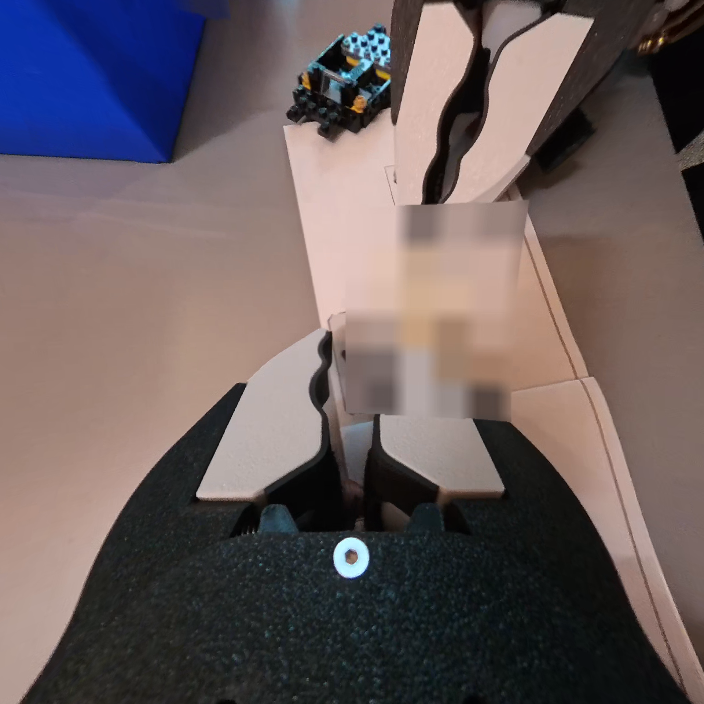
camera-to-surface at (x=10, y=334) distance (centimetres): 17
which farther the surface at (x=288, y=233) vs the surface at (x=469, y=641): surface at (x=288, y=233)
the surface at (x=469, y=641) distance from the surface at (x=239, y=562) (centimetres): 4
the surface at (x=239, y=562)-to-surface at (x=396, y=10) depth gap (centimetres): 8
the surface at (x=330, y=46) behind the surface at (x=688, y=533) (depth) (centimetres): 6
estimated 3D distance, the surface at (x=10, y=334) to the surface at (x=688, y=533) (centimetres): 36
